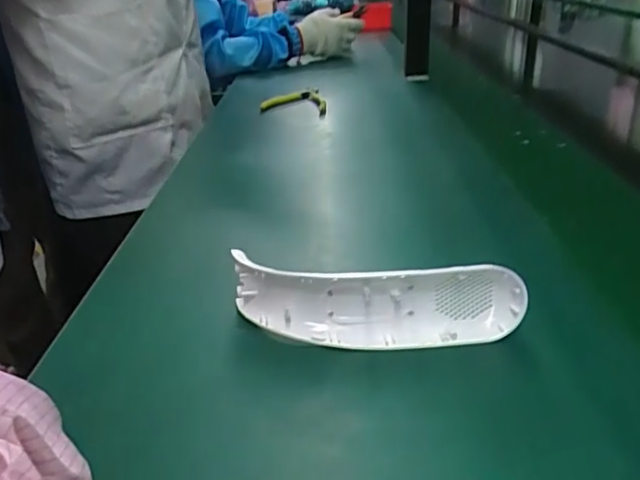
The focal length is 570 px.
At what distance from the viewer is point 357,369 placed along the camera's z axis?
36.4cm

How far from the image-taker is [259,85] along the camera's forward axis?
1.169m

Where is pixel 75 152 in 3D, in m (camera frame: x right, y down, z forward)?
(-0.381, -0.136, 0.885)

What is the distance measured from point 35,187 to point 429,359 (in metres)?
1.149

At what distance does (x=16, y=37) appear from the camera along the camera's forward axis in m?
0.874

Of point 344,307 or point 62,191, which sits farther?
point 62,191

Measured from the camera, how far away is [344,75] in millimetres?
1220

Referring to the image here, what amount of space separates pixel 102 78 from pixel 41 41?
4.86 inches

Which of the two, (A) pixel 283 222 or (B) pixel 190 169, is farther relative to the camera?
(B) pixel 190 169

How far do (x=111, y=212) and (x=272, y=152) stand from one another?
34.8 centimetres

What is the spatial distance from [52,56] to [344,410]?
0.766m

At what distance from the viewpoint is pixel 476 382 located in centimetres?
35.4

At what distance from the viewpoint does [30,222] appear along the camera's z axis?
130.3 centimetres

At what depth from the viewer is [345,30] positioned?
136.2 centimetres

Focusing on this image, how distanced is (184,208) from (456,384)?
384 mm

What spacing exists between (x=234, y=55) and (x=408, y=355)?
0.981 meters

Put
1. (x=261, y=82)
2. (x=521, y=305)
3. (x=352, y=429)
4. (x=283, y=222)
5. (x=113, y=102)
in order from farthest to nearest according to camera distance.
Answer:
(x=261, y=82)
(x=113, y=102)
(x=283, y=222)
(x=521, y=305)
(x=352, y=429)

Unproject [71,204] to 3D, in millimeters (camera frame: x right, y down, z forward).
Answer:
(-405, -58, 925)

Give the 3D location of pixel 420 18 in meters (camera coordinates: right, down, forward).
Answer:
(0.191, -0.420, 1.091)

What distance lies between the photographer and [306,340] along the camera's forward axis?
381 millimetres

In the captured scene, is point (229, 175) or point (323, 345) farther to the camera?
point (229, 175)

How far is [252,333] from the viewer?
1.314 feet

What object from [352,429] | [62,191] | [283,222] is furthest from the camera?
[62,191]
